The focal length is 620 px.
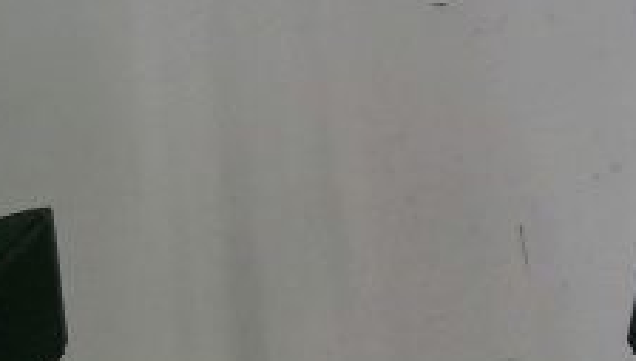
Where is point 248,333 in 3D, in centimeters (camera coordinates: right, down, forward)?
(-2.3, 4.9, 19.7)

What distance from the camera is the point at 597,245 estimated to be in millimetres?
218

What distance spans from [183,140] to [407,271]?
0.284ft

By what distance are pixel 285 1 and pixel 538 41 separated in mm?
92

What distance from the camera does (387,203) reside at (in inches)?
8.28

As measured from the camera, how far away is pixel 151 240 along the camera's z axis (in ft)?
0.650

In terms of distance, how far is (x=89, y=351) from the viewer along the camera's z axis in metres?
0.190

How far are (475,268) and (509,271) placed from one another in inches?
0.47

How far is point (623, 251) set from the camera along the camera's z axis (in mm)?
219

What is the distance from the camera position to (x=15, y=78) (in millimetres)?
201

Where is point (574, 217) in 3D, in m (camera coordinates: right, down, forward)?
(0.089, 0.013, 0.218)

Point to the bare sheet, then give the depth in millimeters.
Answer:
[259,69], 212 millimeters

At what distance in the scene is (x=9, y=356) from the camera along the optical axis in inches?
3.04

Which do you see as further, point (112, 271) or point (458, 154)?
point (458, 154)

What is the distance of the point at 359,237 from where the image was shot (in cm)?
20.7

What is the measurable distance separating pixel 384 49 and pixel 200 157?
7.5cm
